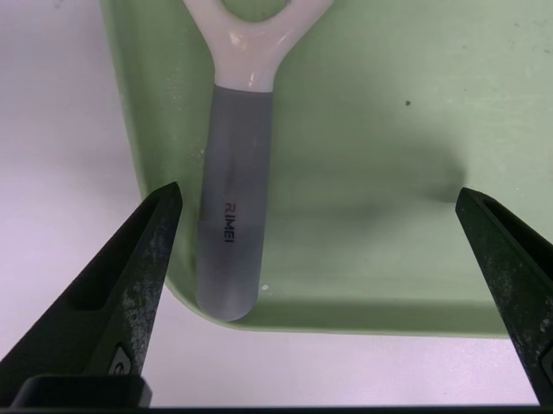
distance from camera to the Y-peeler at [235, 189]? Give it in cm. Approx. 11.4 cm.
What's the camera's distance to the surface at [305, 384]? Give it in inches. Approx. 7.0 in.
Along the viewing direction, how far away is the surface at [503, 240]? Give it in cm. Approx. 9.1 cm.
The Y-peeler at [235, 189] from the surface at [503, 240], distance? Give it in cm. Approx. 7.5 cm.
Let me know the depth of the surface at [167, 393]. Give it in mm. Approx. 190 mm.
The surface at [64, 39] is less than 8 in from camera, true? Yes.
